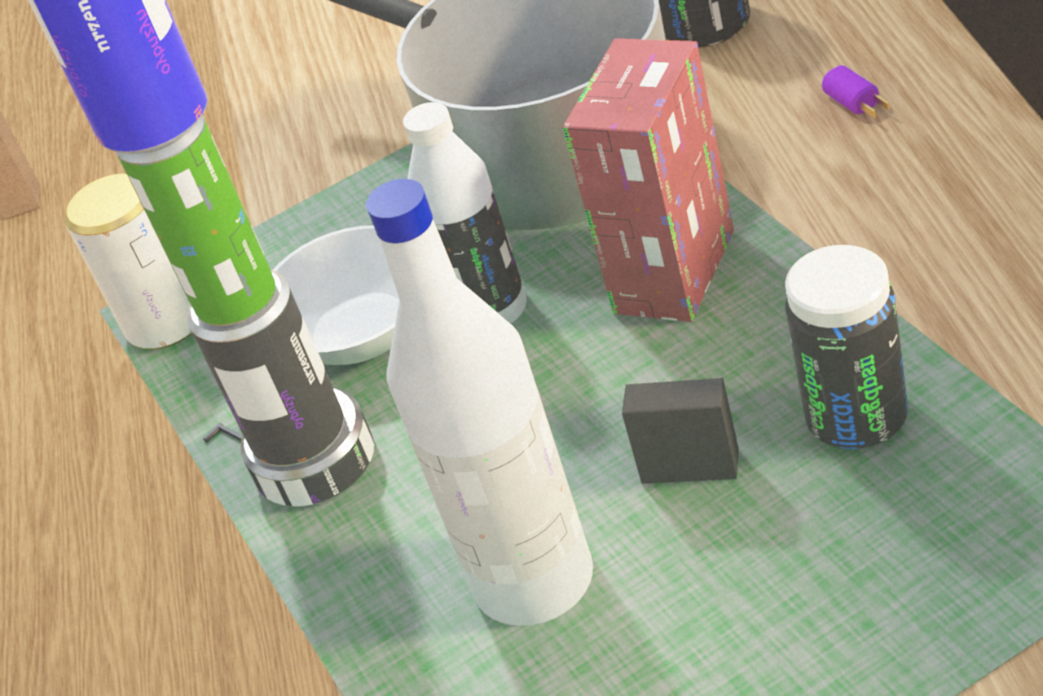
- viewer distance to the jar at pixel (x=847, y=346) (metres): 1.02
- measured distance the jar at pixel (x=847, y=346) to the can at pixel (x=273, y=381) (metres): 0.35
- depth of the hex key at pixel (x=224, y=430) (metres): 1.23
- 3D dist point (x=577, y=473) to the bottle at pixel (x=464, y=210) (metres): 0.19
- point (x=786, y=306) depth (from camera) (metres): 1.04
- point-to-point distance the hex key at pixel (x=224, y=430)–point (x=772, y=656) (metres): 0.44
- measured distance point (x=98, y=609) to point (x=786, y=306) (metres): 1.39
